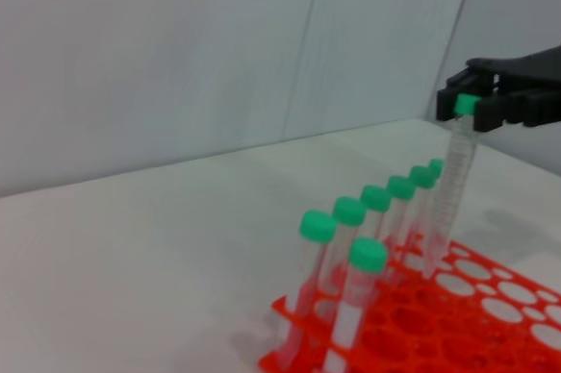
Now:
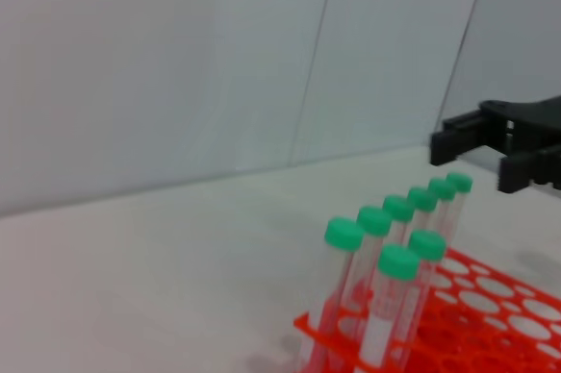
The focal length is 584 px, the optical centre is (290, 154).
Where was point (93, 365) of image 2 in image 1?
[86, 342]
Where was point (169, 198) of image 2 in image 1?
[163, 175]
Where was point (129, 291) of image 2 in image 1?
[121, 269]
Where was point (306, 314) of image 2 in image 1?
[283, 298]
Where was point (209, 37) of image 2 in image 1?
[201, 18]
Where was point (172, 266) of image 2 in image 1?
[163, 244]
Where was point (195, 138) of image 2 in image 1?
[189, 116]
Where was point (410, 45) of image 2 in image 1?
[406, 19]
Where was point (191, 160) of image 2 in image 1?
[185, 137]
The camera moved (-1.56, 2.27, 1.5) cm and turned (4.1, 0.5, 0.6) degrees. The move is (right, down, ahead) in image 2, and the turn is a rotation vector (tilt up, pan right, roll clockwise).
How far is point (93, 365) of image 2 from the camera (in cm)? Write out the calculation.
In image 1: (86, 342)
Lens distortion: small
Corrected for the turn = (86, 342) rotated by (-4.1, -0.5, -0.6) degrees = (77, 392)
Parallax in y = 392 − 365 = 27 px
Pixels from centre = 392 − 154 = 238 px
Depth = (focal length × move down − pixels from centre × move ahead) ÷ parallax = (584 × 2.27 − 238 × 1.5) ÷ 27 = (1325.68 − 357) ÷ 27 = 968.68 ÷ 27 = 35.9 cm
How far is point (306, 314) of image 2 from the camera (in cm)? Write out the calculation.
In image 1: (283, 298)
Lens distortion: small
Corrected for the turn = (283, 298) rotated by (-4.1, -0.5, -0.6) degrees = (279, 343)
Parallax in y = 343 − 314 = 29 px
Pixels from centre = 343 − 154 = 189 px
Depth = (focal length × move down − pixels from centre × move ahead) ÷ parallax = (584 × 2.27 − 189 × 1.5) ÷ 29 = (1325.68 − 283.5) ÷ 29 = 1042.18 ÷ 29 = 35.9 cm
